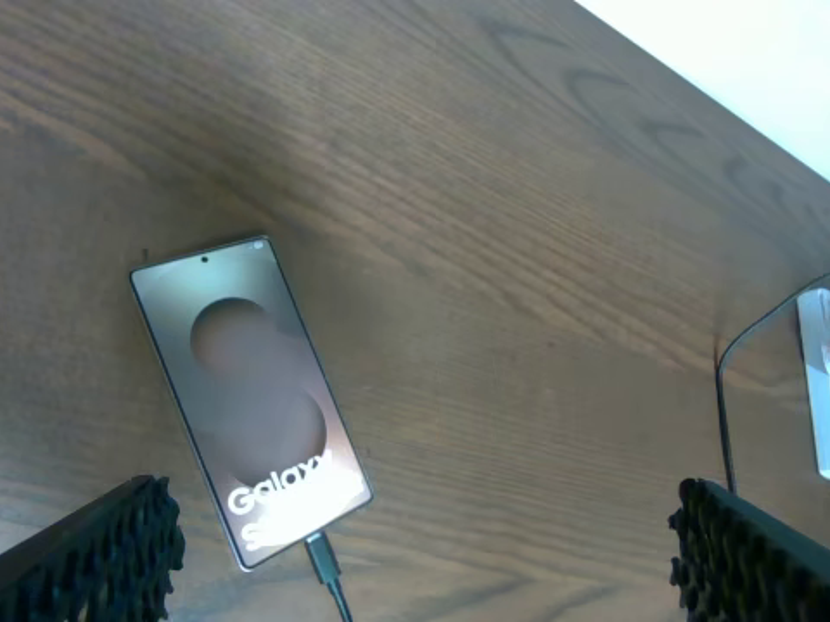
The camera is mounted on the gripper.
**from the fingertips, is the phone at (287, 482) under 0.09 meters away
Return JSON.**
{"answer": false}

